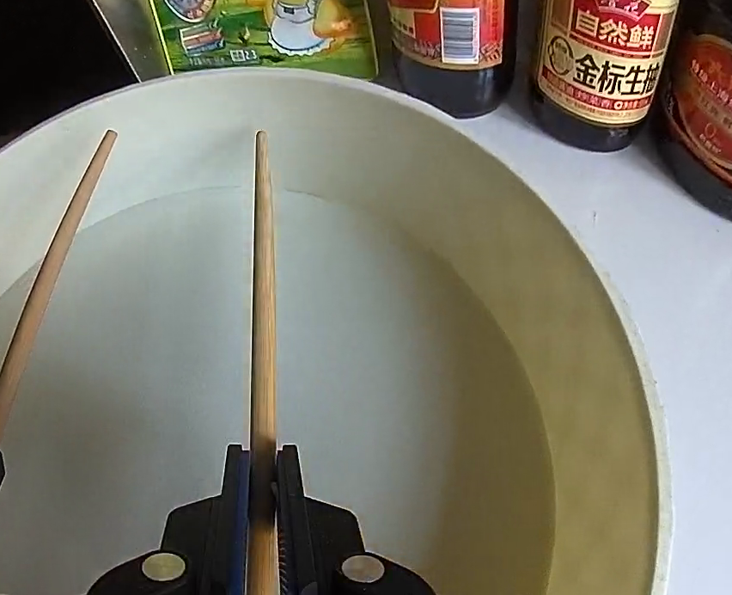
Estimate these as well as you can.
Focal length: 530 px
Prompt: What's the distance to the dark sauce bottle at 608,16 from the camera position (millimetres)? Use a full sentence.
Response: The dark sauce bottle at 608,16 has a depth from the camera of 179 mm.

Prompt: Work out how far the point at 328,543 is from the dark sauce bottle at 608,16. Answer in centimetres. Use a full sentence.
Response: A string stretched from the point at 328,543 to the dark sauce bottle at 608,16 would measure 21.3 cm.

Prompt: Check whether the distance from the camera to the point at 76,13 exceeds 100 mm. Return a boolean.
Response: true

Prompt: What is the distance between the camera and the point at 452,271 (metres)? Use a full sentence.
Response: The camera sees the point at 452,271 at a depth of 0.190 m.

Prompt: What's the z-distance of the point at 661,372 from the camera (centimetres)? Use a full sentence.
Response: The range from the camera to the point at 661,372 is 19.2 cm.

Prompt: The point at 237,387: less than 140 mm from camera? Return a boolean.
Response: false

